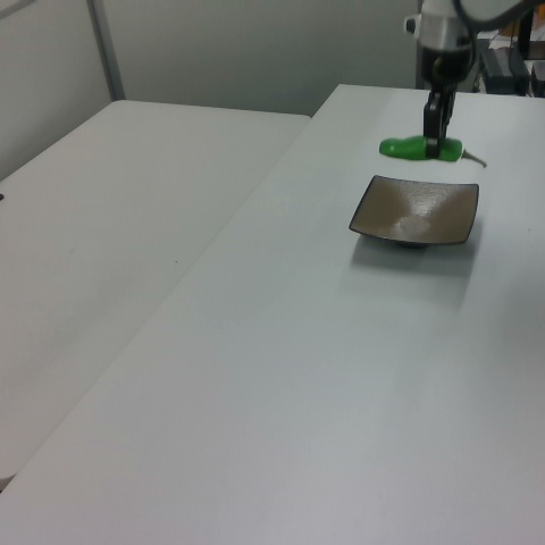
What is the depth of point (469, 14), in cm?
93.0
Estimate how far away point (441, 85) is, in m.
1.096
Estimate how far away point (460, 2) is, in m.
0.933
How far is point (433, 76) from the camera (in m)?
1.094
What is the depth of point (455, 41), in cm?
105.0
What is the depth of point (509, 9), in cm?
90.6
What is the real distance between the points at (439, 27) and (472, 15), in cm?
12.1
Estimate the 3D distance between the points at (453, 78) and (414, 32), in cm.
10.1
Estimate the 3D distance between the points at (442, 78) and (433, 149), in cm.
12.2
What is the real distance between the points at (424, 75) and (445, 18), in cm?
10.0
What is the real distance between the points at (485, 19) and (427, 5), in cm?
15.4
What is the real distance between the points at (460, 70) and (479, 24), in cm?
15.3
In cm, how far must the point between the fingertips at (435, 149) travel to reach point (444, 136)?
2.8
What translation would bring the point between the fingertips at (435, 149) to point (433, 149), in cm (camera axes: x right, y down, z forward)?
-1.0, 0.6, -3.2
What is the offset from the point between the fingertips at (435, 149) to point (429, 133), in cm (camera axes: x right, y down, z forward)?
-2.2, -1.4, -6.5
